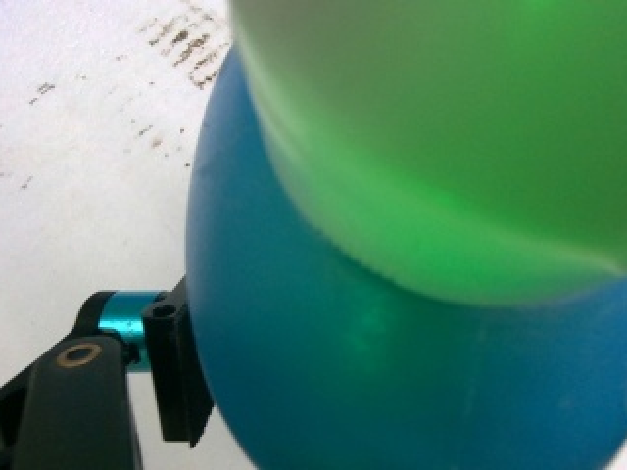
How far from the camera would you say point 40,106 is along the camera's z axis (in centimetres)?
23.9

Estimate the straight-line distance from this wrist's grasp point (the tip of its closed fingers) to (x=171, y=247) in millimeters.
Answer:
129

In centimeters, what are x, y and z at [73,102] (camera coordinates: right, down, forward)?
(-13.3, -7.3, 24.0)

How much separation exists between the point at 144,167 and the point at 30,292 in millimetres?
80

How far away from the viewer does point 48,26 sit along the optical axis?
0.847 feet

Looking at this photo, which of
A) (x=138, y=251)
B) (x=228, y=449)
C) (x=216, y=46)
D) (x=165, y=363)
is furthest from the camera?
(x=216, y=46)

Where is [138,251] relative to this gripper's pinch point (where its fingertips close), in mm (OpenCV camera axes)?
(-99, 2, 99)

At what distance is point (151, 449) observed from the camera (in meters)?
0.182

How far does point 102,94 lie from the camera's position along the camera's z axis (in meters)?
0.241

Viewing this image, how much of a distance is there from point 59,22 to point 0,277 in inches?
6.15

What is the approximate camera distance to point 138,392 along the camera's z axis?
0.189 m

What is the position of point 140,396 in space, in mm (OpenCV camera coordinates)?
(-75, 71, 188)

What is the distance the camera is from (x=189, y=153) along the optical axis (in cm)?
22.9

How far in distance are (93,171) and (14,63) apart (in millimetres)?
89

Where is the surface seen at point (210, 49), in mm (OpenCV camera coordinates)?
(-60, -109, 251)

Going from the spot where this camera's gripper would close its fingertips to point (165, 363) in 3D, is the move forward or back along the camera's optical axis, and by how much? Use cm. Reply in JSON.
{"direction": "back", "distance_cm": 2.4}

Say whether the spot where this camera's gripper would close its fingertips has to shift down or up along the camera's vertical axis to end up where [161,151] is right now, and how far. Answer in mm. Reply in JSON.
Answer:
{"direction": "up", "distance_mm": 51}

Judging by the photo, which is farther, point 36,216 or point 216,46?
point 216,46

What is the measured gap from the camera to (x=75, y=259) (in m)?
0.210

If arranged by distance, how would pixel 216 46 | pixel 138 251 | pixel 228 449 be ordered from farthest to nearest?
pixel 216 46 → pixel 138 251 → pixel 228 449

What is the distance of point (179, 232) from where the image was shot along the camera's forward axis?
0.214 metres

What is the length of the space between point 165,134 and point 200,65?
0.048m

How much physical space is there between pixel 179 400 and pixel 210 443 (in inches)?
4.24

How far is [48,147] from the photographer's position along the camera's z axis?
0.230 metres

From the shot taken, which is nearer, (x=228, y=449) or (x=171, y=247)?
(x=228, y=449)

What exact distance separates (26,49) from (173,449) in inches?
9.31

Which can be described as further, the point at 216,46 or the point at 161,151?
the point at 216,46
